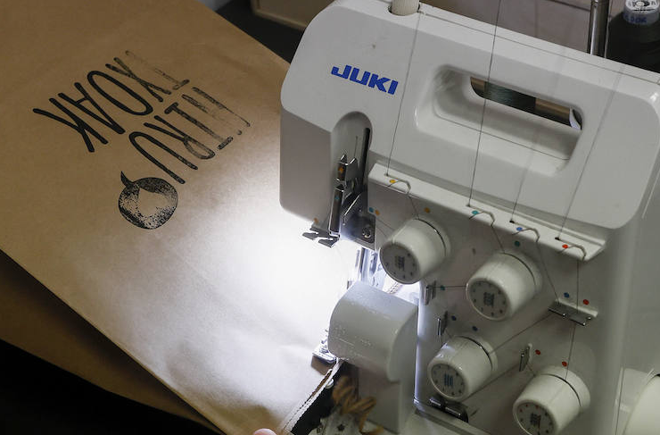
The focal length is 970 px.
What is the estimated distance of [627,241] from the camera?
625 mm

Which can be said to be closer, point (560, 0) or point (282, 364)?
point (282, 364)

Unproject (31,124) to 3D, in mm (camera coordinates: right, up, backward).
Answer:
(-283, 88, -909)

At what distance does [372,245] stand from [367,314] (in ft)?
0.18

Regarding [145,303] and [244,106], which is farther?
[244,106]

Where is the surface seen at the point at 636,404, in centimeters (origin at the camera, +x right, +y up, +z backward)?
(23, -14, -75)

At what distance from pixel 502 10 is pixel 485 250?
0.74 metres

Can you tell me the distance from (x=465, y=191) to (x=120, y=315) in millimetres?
316

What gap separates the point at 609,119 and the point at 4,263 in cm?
54

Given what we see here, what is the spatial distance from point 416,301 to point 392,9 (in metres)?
0.23

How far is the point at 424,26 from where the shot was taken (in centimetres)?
68

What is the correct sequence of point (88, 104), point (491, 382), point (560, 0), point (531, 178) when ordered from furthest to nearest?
1. point (560, 0)
2. point (88, 104)
3. point (491, 382)
4. point (531, 178)

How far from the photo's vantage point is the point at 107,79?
38.0 inches

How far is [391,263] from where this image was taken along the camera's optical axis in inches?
27.3

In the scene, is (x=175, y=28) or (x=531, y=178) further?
(x=175, y=28)

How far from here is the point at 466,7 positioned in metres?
1.39

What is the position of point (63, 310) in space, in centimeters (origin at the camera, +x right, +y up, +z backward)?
(-24, -8, -84)

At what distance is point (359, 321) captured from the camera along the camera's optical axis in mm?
749

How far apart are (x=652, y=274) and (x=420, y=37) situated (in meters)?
0.23

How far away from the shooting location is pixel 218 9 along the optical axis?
167 centimetres

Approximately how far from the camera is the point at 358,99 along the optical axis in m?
0.69

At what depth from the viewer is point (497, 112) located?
0.68m

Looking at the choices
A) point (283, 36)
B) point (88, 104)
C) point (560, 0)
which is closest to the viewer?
point (88, 104)
